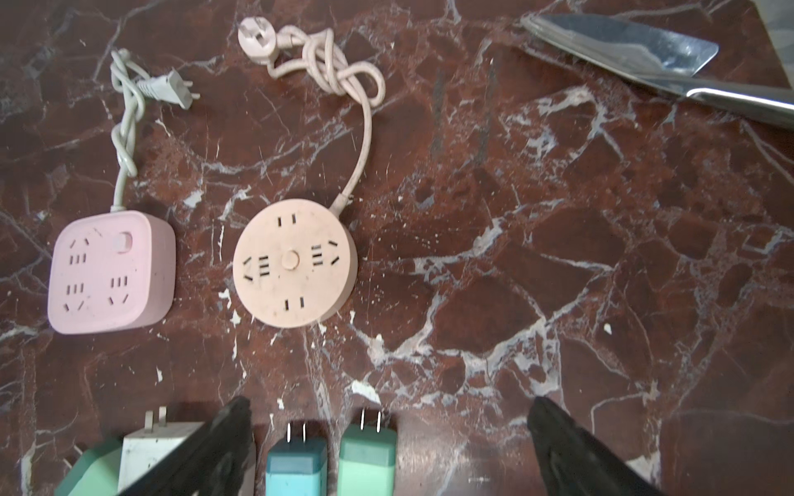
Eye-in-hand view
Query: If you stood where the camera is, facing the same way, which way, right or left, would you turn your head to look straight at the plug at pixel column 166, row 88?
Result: Left.
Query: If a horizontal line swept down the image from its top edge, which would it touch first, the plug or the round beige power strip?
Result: The plug.
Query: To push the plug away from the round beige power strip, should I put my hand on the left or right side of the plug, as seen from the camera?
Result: Right.
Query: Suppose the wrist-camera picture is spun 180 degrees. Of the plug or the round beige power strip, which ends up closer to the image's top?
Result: The round beige power strip.
